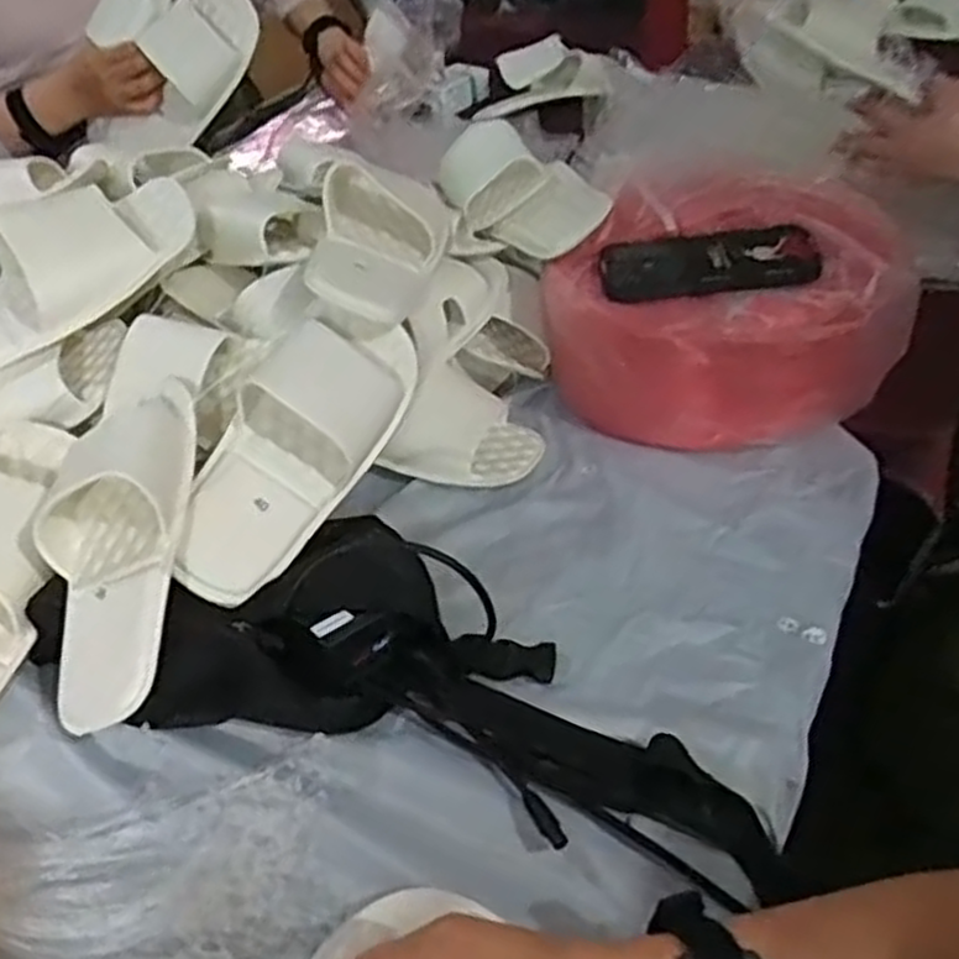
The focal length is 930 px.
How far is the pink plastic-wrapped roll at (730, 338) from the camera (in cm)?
76.2
